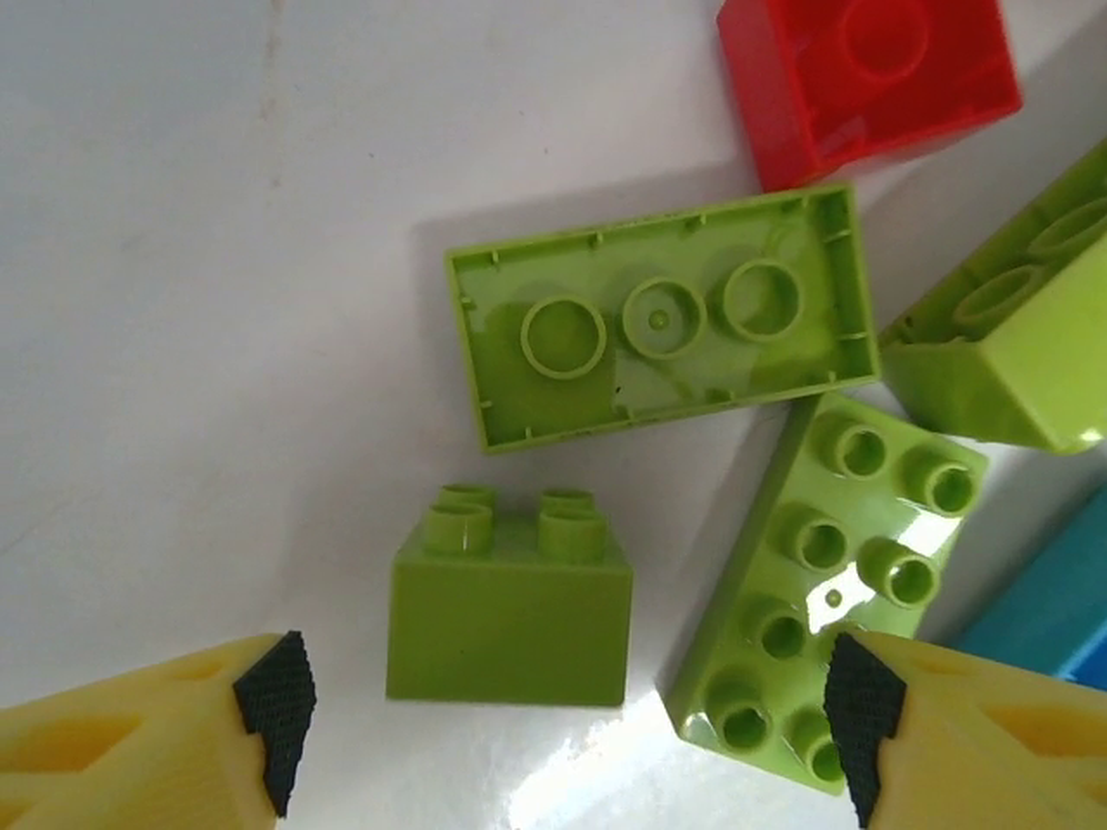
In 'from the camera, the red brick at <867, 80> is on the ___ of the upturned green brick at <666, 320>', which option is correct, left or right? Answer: right
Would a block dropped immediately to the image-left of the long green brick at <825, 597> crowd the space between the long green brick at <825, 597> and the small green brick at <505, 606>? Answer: yes
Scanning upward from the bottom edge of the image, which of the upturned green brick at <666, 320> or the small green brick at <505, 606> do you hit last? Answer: the upturned green brick
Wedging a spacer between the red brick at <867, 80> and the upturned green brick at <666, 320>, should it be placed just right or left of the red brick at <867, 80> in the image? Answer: left
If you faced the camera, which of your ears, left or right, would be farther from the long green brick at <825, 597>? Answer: right
